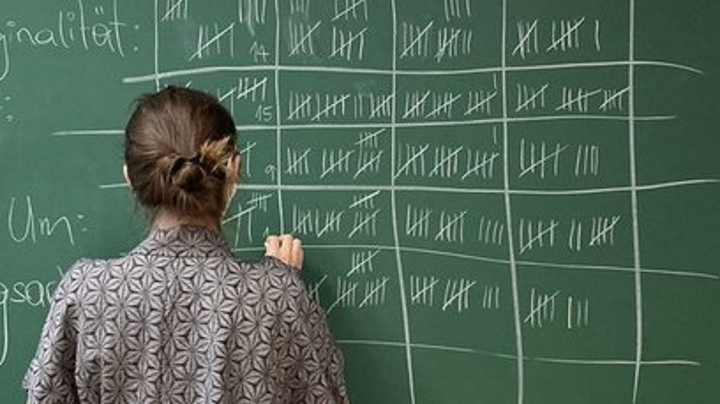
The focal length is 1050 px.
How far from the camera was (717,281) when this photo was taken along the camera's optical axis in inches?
103

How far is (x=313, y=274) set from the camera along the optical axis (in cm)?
250

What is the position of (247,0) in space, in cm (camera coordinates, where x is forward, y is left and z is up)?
(245, 26, 47)

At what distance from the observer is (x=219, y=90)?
96.4 inches

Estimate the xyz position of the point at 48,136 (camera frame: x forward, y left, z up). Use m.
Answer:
(2.40, 0.72, 0.15)

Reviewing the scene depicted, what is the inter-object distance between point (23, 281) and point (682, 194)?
5.18ft

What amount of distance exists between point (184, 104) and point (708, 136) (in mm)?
1337

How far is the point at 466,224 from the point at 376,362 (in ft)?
1.28

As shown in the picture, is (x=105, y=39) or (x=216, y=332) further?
(x=105, y=39)

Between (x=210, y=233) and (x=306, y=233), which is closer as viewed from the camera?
(x=210, y=233)

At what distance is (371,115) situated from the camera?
8.20ft

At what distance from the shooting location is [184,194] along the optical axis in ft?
6.30

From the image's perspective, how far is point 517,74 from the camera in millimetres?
2540

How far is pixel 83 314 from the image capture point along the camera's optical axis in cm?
195

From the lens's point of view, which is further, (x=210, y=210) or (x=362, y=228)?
(x=362, y=228)

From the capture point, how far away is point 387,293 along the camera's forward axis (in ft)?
8.26

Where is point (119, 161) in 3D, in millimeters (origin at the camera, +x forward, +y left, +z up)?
(2424, 562, 94)

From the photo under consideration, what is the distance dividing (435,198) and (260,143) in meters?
0.44

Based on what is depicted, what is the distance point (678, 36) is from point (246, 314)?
1.31m

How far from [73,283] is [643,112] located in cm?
141

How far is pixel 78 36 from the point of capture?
2.40m
